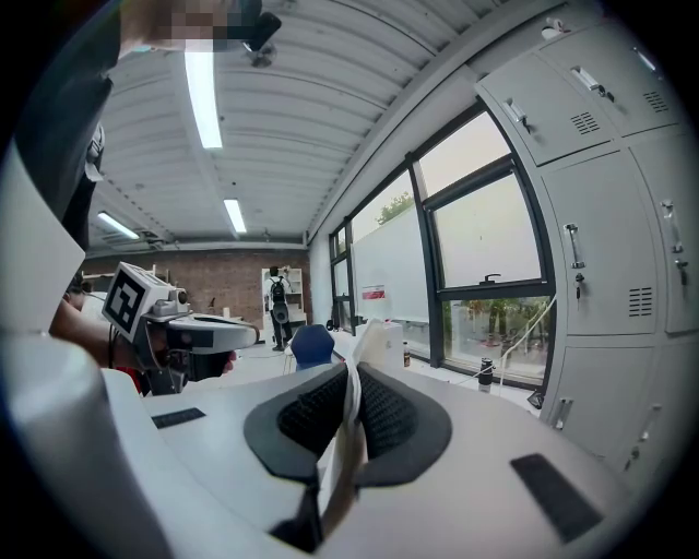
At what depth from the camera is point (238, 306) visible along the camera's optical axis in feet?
12.15

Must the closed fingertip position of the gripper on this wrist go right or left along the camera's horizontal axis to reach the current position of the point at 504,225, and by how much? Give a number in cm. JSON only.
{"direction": "right", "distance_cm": 105.4}

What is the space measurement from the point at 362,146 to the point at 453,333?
2311mm

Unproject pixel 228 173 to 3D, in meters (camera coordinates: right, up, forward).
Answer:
(-1.800, 1.553, 1.781)

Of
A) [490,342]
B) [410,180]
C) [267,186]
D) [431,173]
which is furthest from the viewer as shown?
[267,186]

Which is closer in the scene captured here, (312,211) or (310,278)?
(312,211)

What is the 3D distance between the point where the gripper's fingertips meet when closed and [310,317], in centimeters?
453.5

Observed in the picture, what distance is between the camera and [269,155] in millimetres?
1694

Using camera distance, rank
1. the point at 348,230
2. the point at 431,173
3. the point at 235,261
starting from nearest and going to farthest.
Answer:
the point at 431,173 < the point at 348,230 < the point at 235,261

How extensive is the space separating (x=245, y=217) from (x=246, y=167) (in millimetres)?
1585

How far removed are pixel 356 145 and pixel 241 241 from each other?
3.64 metres

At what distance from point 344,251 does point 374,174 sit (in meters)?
1.60

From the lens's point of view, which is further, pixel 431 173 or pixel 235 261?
pixel 235 261

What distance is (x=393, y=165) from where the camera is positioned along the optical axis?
176.5cm

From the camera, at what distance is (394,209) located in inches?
77.72

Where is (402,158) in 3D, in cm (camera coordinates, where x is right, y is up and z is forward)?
(57.4, 144.3, 164.7)

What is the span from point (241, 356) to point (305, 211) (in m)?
3.37

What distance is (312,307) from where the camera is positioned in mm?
4391

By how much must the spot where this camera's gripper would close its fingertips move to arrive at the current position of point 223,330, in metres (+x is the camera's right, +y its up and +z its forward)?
(-0.138, -0.002, 0.044)

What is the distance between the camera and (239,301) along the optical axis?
12.240 ft

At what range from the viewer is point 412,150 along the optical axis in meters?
1.50

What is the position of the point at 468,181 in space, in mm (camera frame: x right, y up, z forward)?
(907, 788, 1039)

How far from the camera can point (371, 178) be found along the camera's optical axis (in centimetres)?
201.1

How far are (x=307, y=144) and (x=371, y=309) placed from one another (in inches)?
81.62

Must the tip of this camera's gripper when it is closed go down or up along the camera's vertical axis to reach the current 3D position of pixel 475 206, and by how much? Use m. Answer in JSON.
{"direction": "up", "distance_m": 0.630}

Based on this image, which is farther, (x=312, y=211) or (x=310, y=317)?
(x=310, y=317)

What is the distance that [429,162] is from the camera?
141.7cm
